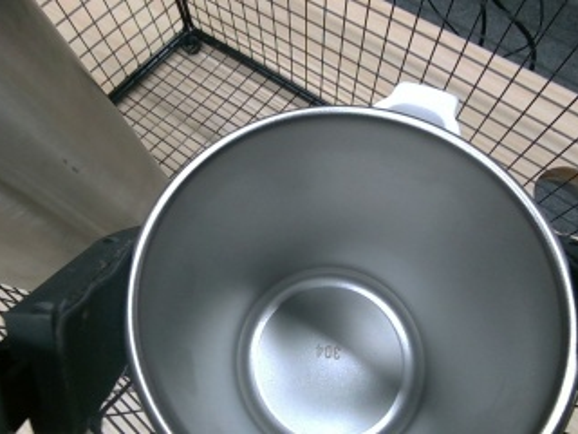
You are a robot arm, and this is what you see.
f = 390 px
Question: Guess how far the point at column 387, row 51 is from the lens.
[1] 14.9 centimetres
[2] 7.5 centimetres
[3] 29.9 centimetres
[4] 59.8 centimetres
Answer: [3] 29.9 centimetres

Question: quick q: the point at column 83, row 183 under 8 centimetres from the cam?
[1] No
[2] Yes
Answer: [1] No

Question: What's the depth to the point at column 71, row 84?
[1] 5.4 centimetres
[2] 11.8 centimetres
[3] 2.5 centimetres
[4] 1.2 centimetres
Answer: [2] 11.8 centimetres

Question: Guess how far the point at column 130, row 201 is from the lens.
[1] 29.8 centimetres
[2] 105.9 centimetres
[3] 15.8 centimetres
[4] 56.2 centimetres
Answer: [3] 15.8 centimetres

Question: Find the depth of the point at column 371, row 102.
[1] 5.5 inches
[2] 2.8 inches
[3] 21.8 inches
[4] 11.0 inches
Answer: [4] 11.0 inches

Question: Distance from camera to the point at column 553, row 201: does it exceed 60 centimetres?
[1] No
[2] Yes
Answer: [1] No

